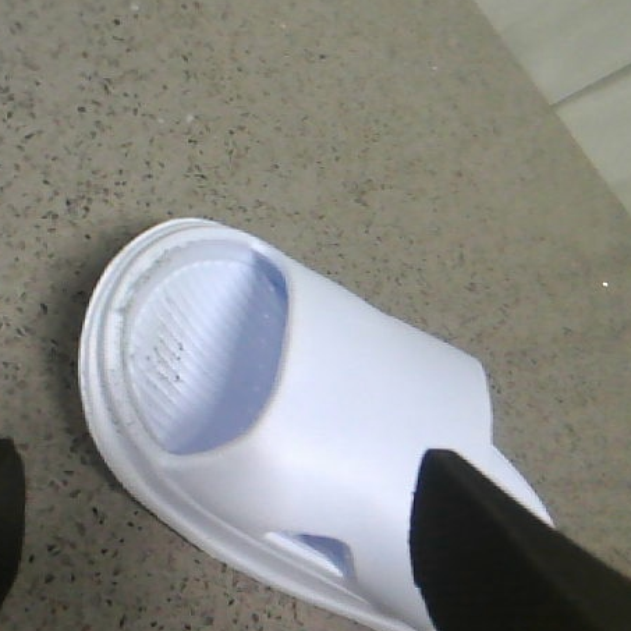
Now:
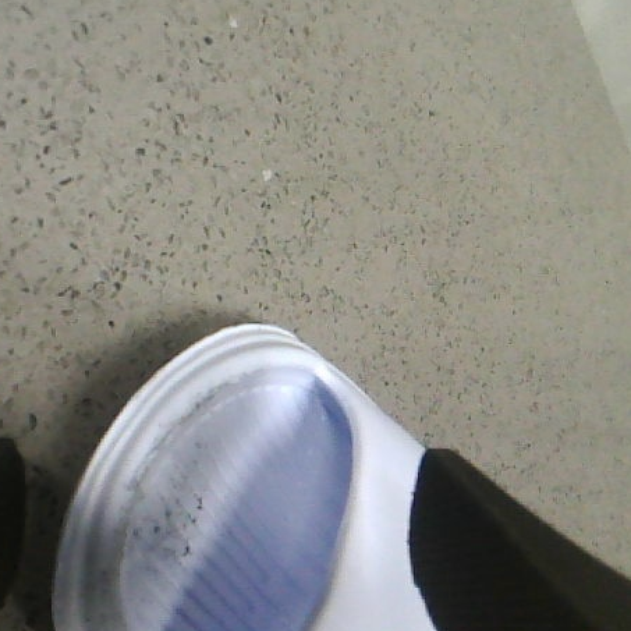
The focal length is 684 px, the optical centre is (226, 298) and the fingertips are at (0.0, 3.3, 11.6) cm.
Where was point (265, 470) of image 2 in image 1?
[229, 329]
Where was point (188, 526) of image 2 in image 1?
[174, 361]
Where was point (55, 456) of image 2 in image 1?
[66, 332]
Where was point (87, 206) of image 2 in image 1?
[49, 153]
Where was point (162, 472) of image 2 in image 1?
[143, 318]
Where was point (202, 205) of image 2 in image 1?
[140, 145]
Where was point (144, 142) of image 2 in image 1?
[83, 102]
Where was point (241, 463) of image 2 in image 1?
[207, 320]
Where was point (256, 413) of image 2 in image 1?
[211, 282]
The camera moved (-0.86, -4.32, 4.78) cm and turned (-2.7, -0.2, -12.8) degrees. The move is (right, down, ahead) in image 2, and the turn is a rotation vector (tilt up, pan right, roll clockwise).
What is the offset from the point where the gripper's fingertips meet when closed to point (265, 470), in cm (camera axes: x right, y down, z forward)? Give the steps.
Match in image 1: (229, 329)
Lens distortion: small
With the camera's turn undone = (229, 329) rotated by (2.7, 0.2, 12.8) degrees = (228, 297)
Shift in y = 297 − 470 = -173 px
Pixels from centre = 297 − 298 = -1 px
Depth = (focal length × move down − pixels from centre × move ahead) ÷ shift = (684 × (-4.32) − (-1) × 4.78) ÷ (-173) = (-2954.88 − (-4.78)) ÷ (-173) = -2950.1 ÷ (-173) = 17.1 cm
Right of the camera = (x − centre x) × depth ÷ focal length = (265 − 226) × 17.1 ÷ 684 = 1.0 cm
Down from the camera = (y − centre y) × depth ÷ focal length = (470 − 298) × 17.1 ÷ 684 = 4.3 cm
From the fingertips = (right, down, depth) − fingertips = (1.0, 4.3, 17.1) − (0.0, 3.3, 11.6) = (1.0, 1.0, 5.5) cm
Between the fingers? no
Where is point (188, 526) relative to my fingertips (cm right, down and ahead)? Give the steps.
Match in image 1: (174, 361)
Lens distortion: small
With the camera's turn undone = (174, 361) rotated by (2.7, 0.2, 12.8) degrees = (167, 316)
Shift in y = 316 − 526 = -210 px
Pixels from centre = 316 − 298 = 18 px
Depth = (focal length × move down − pixels from centre × move ahead) ÷ shift = (684 × (-4.32) − 18 × 4.78) ÷ (-210) = (-2954.88 − 86.04) ÷ (-210) = -3040.92 ÷ (-210) = 14.5 cm
Right of the camera = (x − centre x) × depth ÷ focal length = (188 − 226) × 14.5 ÷ 684 = -0.8 cm
Down from the camera = (y − centre y) × depth ÷ focal length = (526 − 298) × 14.5 ÷ 684 = 4.8 cm
From the fingertips = (right, down, depth) − fingertips = (-0.8, 4.8, 14.5) − (0.0, 3.3, 11.6) = (-0.8, 1.5, 2.9) cm
Between the fingers? no
